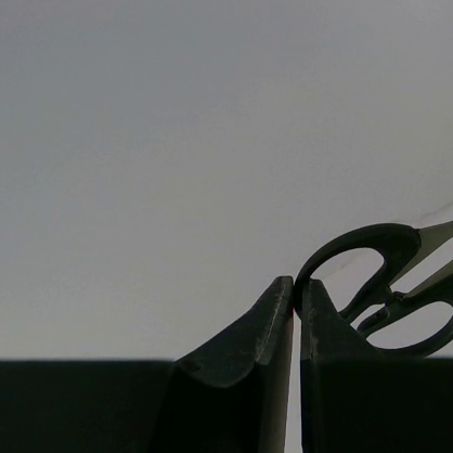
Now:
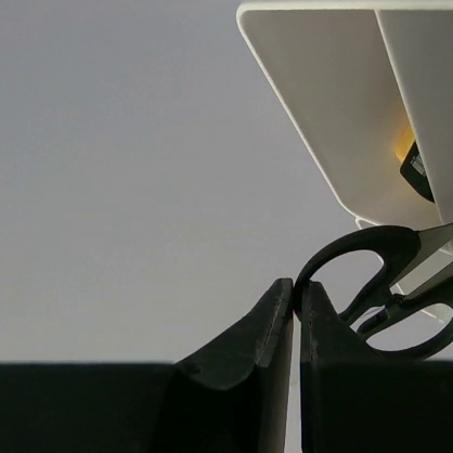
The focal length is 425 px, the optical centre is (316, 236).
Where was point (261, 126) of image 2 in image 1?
out of view
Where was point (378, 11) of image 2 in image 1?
out of view
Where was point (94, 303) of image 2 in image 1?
[120, 146]
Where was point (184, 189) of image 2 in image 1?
[236, 21]
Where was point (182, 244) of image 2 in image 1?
[222, 93]
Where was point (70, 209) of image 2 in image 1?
[116, 13]
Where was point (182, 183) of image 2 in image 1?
[235, 14]
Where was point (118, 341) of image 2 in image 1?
[136, 203]
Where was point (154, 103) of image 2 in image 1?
out of view
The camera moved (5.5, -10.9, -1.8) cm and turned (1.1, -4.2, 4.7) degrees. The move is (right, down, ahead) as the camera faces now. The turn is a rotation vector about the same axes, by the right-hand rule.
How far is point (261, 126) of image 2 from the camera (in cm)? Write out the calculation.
Match in image 1: out of view, so can't triangulate
Depth by eye ≈ 32.8 cm
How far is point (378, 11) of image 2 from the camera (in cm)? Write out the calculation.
Match in image 1: out of view, so can't triangulate
Depth by eye ≈ 8.7 cm
